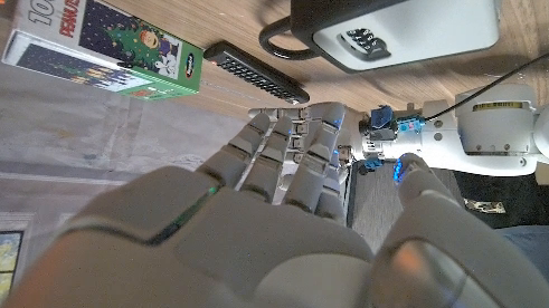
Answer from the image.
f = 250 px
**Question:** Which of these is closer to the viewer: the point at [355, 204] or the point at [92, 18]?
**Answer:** the point at [92, 18]

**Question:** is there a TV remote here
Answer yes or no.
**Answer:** yes

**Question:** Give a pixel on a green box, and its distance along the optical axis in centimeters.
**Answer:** [103, 38], 26 centimeters

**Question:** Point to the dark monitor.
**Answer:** I can't spot any dark monitor.

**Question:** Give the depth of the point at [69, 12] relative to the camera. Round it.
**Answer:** 25 centimeters

